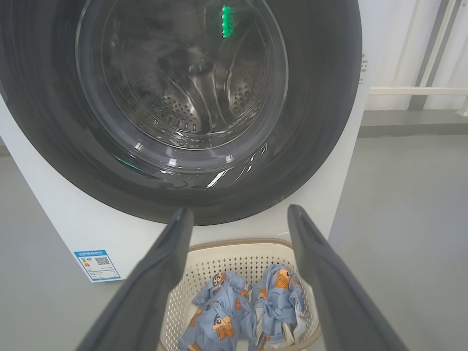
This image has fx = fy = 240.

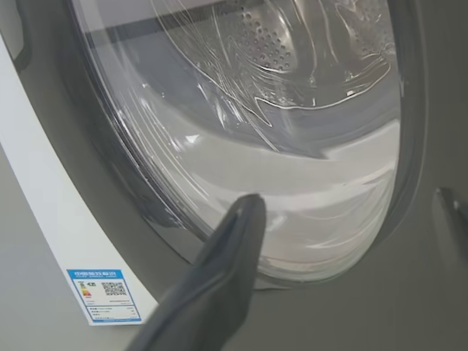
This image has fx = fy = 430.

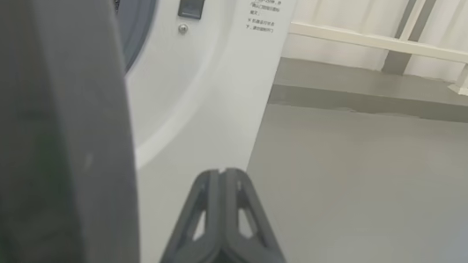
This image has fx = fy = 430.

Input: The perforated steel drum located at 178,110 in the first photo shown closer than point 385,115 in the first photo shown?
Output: yes
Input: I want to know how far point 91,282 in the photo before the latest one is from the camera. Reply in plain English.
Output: 0.61 m.
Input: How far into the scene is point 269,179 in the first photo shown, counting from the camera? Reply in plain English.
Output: Roughly 0.42 m from the viewpoint.
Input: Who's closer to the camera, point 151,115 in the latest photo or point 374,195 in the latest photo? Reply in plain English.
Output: Point 151,115 in the latest photo is the nearer one.
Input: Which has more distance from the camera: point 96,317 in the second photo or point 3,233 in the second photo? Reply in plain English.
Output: point 3,233 in the second photo
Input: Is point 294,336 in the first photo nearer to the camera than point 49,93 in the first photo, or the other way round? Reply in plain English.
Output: It looks like point 49,93 in the first photo is nearer.
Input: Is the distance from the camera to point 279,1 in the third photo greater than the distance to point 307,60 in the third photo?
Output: no
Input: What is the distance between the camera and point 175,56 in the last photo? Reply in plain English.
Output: Approximately 0.40 m.
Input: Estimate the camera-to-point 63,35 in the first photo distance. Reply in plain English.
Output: That's 0.30 m.
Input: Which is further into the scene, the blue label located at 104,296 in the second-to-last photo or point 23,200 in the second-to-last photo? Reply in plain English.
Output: point 23,200 in the second-to-last photo
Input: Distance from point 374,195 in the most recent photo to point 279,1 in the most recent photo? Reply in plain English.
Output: approx 0.75 m
